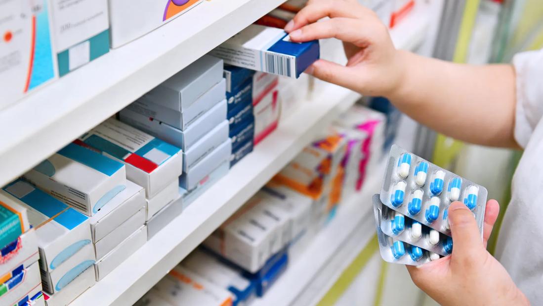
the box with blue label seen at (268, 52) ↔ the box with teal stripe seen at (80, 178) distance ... 18.9 cm.
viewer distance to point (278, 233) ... 93.9 cm.
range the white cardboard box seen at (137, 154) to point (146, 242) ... 8.2 cm.
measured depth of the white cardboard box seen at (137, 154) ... 70.7 cm.
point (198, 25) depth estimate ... 65.9 cm.
